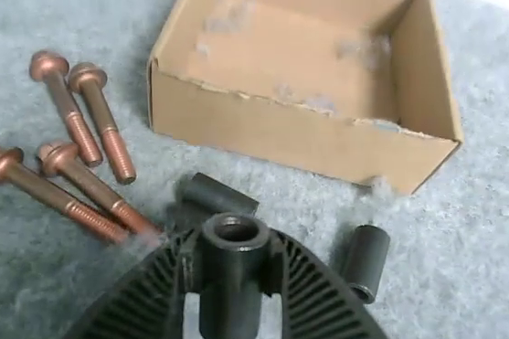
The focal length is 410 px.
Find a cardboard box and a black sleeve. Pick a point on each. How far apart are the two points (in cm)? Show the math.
Cardboard box: at (273, 133), depth ≈ 20.5 cm
Black sleeve: at (229, 292), depth ≈ 11.2 cm
Offset across the image ≈ 5.2 cm
Depth offset = 20.5 - 11.2 = 9.3 cm
Distance = √(offset across the image² + depth offset²) = √(5.2² + 9.3²) = 10.7 cm
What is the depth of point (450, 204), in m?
0.238
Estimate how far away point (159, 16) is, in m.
0.287
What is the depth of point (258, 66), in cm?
27.3
